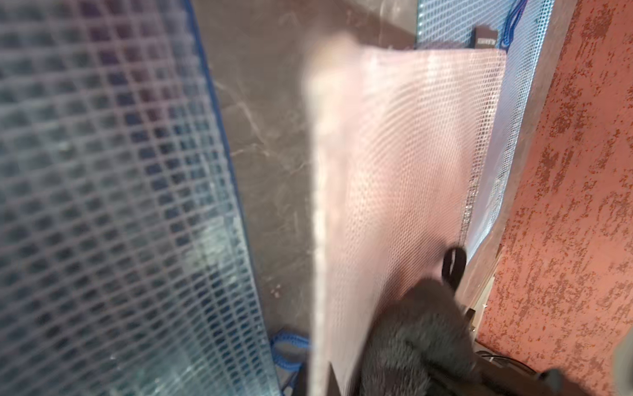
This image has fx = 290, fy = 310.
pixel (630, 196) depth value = 19 inches.
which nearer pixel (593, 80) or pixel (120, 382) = Pixel (120, 382).
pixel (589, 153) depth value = 20 inches.
